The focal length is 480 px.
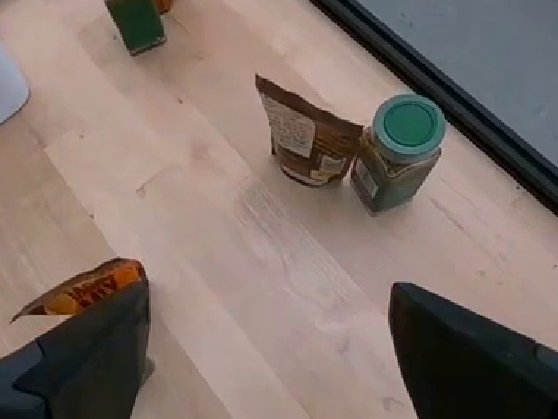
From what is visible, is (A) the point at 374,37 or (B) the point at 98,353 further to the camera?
(A) the point at 374,37

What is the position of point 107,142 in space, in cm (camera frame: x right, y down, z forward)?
(-16.4, -6.4, 43.9)

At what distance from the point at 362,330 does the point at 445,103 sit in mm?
207

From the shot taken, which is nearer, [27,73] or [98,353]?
[98,353]

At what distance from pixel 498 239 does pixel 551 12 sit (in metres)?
1.40

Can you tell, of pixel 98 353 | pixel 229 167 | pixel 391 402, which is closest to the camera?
pixel 98 353

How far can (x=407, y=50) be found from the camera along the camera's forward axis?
441 mm

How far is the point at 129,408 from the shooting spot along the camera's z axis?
0.288 feet

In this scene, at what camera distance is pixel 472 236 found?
40.0cm

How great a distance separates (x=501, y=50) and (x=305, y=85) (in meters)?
1.23

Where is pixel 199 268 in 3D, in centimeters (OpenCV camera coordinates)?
(-6.7, 5.0, 39.6)

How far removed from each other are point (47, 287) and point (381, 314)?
28.0cm

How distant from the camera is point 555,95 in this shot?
1398 mm

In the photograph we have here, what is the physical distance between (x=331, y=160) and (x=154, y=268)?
17.2 cm

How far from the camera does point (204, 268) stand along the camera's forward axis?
0.40 metres

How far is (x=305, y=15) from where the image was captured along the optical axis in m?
0.48

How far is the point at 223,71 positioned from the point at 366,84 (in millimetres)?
137

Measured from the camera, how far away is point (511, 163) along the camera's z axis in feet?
1.34

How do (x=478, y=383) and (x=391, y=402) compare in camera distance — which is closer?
(x=478, y=383)

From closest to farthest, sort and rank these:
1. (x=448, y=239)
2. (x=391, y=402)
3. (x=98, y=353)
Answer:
(x=98, y=353)
(x=391, y=402)
(x=448, y=239)

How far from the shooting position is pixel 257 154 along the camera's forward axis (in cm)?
43.1

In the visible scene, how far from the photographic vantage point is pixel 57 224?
0.41 meters

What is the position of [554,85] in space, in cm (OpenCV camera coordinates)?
(75.8, -34.3, 141.2)
